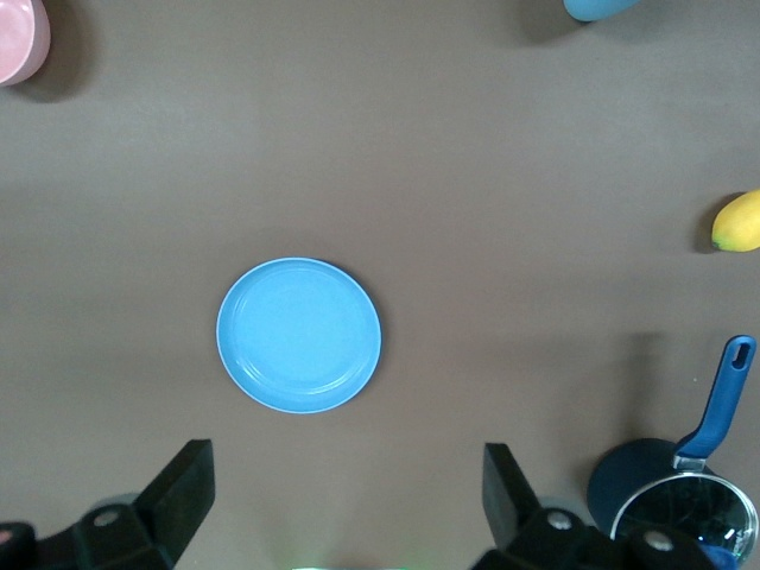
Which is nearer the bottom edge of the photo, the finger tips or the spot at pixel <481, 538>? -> The spot at pixel <481, 538>
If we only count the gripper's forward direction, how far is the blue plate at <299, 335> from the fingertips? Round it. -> 41 cm
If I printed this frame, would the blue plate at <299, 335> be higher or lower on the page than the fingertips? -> Higher
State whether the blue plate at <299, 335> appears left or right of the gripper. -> Left
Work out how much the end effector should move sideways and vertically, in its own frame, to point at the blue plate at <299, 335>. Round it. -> 9 cm left / 5 cm down
